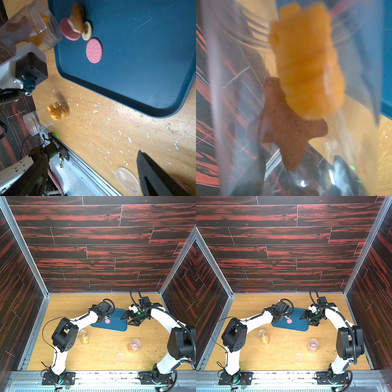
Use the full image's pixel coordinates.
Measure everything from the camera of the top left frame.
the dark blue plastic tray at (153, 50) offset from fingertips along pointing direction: 0.100 m
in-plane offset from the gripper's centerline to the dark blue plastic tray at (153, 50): 0.084 m right, 0.074 m up
